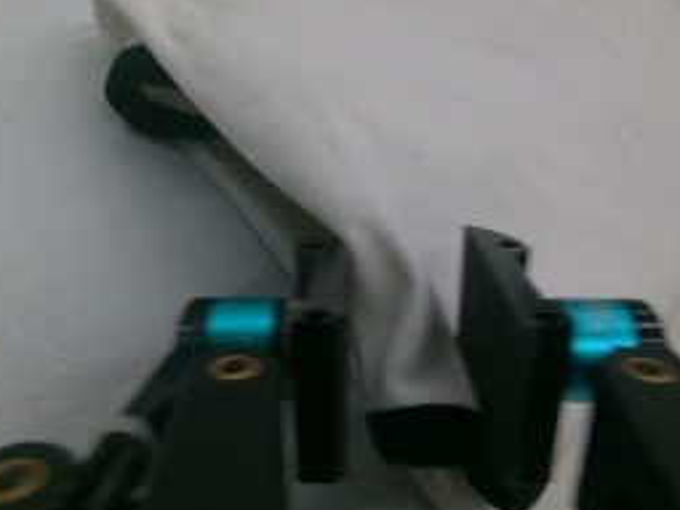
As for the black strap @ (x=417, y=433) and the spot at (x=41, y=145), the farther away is the spot at (x=41, y=145).
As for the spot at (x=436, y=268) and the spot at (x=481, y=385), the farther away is the spot at (x=436, y=268).
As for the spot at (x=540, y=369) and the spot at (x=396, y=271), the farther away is the spot at (x=396, y=271).
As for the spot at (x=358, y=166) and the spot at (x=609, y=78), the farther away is the spot at (x=609, y=78).
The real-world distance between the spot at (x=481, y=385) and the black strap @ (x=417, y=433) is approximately 0.013 m.
